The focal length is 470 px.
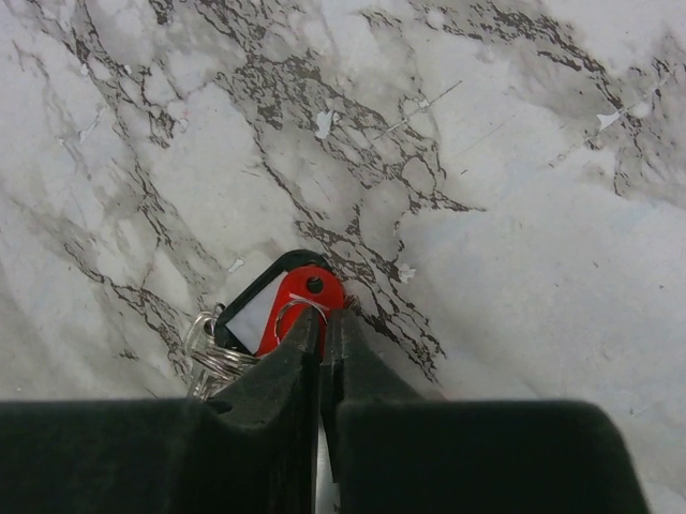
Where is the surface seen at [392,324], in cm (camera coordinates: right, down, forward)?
(1.7, 2.3, 15.4)

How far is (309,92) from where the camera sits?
0.152m

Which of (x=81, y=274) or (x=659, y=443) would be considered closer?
(x=659, y=443)

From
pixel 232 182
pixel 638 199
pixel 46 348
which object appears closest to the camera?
pixel 638 199

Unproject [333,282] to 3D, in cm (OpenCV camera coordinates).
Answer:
(-0.3, 0.8, 15.3)

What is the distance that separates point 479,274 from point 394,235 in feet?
0.097

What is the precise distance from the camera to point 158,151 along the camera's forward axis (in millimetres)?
165

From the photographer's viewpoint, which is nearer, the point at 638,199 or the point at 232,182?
the point at 638,199

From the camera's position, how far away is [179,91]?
16.1cm

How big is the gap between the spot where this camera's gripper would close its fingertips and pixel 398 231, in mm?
36

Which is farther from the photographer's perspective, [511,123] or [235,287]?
[235,287]

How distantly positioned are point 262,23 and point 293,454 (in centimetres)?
13.7

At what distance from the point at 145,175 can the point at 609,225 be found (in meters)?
0.155

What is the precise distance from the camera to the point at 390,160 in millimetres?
149

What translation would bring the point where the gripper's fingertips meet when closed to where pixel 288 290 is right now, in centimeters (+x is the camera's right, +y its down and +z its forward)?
(-1.3, -0.8, 0.4)

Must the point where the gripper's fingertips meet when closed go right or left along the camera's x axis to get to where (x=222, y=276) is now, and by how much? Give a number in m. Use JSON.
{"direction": "left", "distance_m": 0.038}

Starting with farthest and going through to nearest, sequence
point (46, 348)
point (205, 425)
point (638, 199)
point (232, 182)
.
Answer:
point (46, 348), point (232, 182), point (638, 199), point (205, 425)

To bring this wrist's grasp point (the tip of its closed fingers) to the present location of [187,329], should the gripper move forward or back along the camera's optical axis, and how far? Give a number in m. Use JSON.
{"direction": "forward", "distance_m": 0.020}

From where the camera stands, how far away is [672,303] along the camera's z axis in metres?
0.136

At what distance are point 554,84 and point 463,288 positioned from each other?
0.067 m

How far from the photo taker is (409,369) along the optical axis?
155 mm

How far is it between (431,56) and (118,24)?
110 millimetres

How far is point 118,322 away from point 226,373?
1.85 inches

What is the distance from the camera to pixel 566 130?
0.452ft

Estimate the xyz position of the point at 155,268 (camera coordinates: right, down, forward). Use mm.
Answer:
(-68, 4, 170)

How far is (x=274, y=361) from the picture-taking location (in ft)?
0.324

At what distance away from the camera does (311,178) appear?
15.5cm
